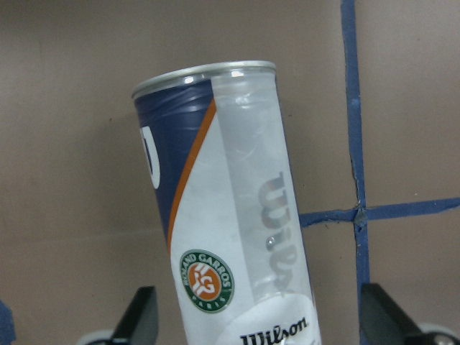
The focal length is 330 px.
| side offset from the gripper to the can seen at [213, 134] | 2 centimeters to the left |
